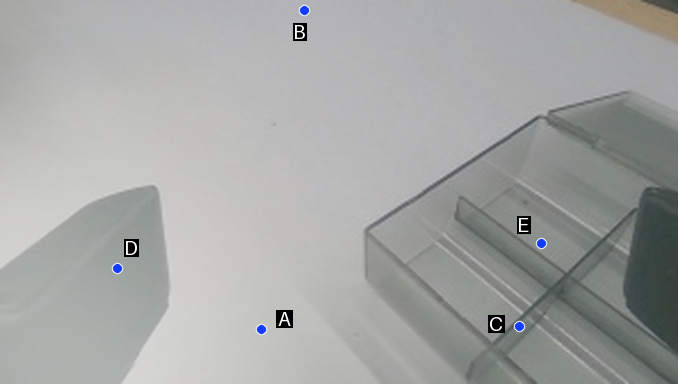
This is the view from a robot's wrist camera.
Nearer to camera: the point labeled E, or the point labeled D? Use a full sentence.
When the point labeled E and the point labeled D are compared by distance to the camera, the closer is the point labeled D.

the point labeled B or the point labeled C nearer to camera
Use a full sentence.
Comparing the point labeled B and the point labeled C, the smaller distance from the camera belongs to the point labeled C.

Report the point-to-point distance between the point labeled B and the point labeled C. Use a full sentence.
From the point labeled B to the point labeled C it is 13.3 in.

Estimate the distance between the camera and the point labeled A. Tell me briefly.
The point labeled A sits 8.7 in from the camera.

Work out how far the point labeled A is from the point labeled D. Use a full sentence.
Between the point labeled A and the point labeled D, the distance is 6.2 in.

